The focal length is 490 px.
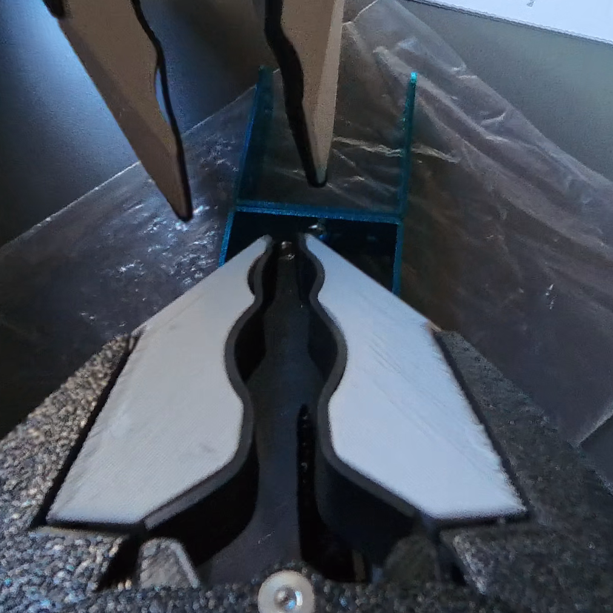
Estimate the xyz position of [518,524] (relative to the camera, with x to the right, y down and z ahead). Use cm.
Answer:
(2.7, 2.8, 6.5)

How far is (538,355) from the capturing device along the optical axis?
0.531ft

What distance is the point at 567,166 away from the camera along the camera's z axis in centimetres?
18.2

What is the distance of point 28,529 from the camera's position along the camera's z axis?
0.062 metres

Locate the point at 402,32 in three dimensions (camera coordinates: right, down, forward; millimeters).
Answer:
(40, -116, 204)

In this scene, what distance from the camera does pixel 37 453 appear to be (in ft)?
0.234

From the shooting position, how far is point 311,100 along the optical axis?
0.491 ft

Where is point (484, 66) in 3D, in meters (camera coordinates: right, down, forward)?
(0.073, -0.099, 0.198)

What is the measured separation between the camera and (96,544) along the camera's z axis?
0.200 feet

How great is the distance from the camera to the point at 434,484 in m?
0.069

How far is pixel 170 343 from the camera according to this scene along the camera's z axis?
9.2 cm

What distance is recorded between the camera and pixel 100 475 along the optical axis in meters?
0.069
